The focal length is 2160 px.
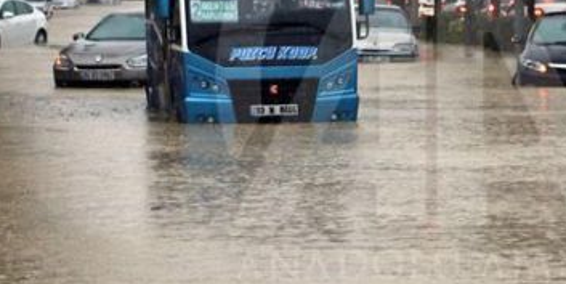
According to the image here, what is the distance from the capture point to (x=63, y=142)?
82.6 ft

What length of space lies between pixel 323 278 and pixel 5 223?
13.7ft

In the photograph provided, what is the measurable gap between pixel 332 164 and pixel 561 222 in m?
5.78

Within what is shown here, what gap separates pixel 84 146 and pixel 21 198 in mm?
6052

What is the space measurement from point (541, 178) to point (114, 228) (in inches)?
205

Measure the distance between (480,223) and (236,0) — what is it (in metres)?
12.6

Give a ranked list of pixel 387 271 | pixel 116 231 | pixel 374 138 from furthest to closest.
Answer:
pixel 374 138 > pixel 116 231 > pixel 387 271

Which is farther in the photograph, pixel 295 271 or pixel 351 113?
pixel 351 113

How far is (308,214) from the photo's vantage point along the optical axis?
658 inches

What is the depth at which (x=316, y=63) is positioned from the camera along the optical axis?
2772cm

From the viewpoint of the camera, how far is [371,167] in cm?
2107

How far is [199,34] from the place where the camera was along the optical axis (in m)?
27.9

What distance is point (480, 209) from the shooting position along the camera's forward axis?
55.4 ft

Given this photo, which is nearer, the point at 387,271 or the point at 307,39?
the point at 387,271

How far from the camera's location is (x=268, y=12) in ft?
91.5

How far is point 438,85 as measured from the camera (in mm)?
39541

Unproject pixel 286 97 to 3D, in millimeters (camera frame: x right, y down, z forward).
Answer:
(41, -570, 27527)

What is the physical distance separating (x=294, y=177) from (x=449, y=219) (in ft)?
13.2

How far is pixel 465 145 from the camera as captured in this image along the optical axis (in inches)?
946

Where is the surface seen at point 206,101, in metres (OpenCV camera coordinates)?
(-0.97, -0.51, 27.57)

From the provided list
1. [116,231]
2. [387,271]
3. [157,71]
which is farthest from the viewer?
[157,71]

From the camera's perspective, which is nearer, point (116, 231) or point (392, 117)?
point (116, 231)

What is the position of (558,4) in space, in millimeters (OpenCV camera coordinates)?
(9682, -4843, 75588)
